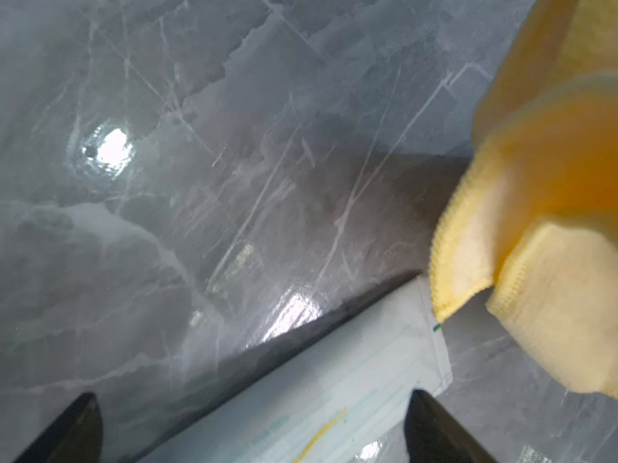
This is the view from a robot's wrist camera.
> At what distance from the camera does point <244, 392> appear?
140 mm.
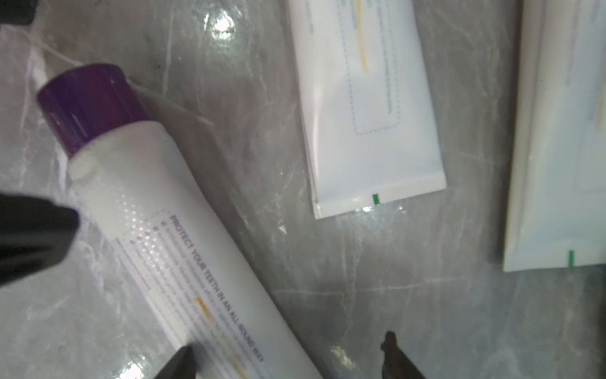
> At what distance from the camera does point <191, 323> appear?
92 mm.
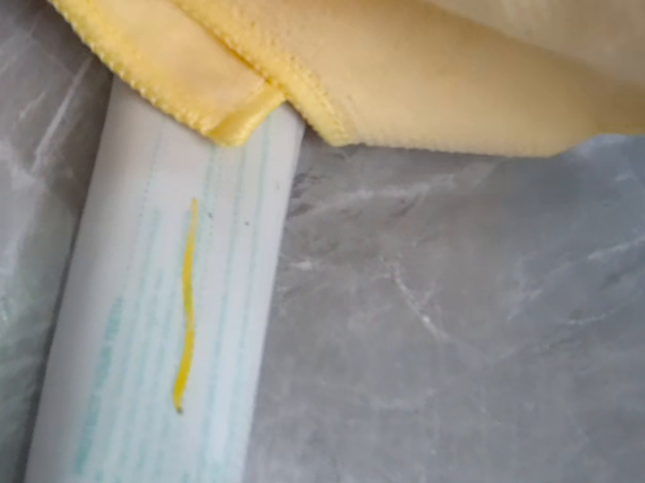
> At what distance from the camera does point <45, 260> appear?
109 mm.
